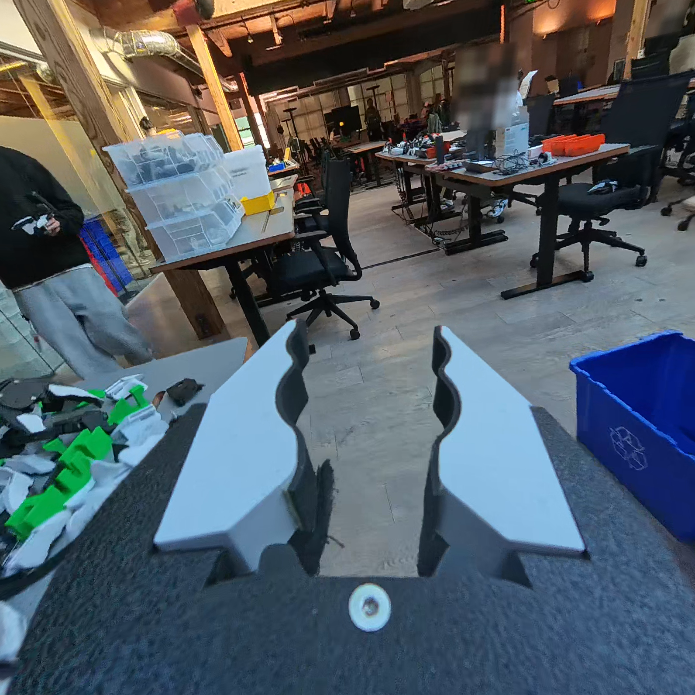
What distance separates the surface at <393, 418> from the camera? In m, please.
About 1.6 m
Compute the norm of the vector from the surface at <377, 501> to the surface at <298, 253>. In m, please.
About 1.8 m
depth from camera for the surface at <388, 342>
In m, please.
About 2.2 m
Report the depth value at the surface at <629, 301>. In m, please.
About 1.9 m
